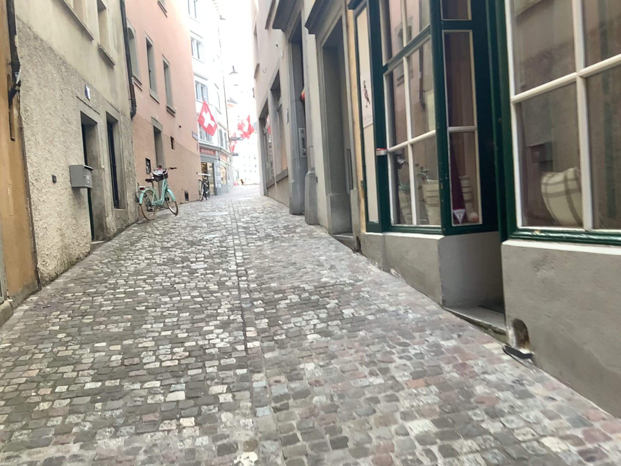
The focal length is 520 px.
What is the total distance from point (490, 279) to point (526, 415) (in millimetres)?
1802

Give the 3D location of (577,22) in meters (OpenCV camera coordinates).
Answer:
(1.35, -1.05, 2.57)

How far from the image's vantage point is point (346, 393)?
2.70 metres

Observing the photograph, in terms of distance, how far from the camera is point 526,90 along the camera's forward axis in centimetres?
291

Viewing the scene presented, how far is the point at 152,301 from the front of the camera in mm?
4711

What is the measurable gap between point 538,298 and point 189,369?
205 cm

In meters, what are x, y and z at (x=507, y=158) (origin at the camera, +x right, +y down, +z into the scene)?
(1.19, -0.44, 3.05)

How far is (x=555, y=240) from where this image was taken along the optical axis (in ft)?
8.60

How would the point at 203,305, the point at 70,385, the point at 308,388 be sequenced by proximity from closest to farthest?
the point at 308,388
the point at 70,385
the point at 203,305

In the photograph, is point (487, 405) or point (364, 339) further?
point (364, 339)

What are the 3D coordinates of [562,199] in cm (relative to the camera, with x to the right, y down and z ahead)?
(133, -18, 267)

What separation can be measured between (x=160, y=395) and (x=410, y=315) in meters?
1.85

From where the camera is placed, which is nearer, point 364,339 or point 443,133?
point 364,339

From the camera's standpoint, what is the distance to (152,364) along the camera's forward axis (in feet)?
10.8

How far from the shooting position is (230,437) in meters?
2.38

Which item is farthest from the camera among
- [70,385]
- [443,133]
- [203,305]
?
[203,305]

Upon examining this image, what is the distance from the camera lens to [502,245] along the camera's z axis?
303 centimetres

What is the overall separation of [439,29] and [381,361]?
2.52 meters

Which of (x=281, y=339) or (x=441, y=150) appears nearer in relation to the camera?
(x=281, y=339)

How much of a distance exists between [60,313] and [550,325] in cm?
390

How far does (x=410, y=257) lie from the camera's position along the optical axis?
4.54 meters

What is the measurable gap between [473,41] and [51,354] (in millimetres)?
3794

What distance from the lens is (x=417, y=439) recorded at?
2223 mm
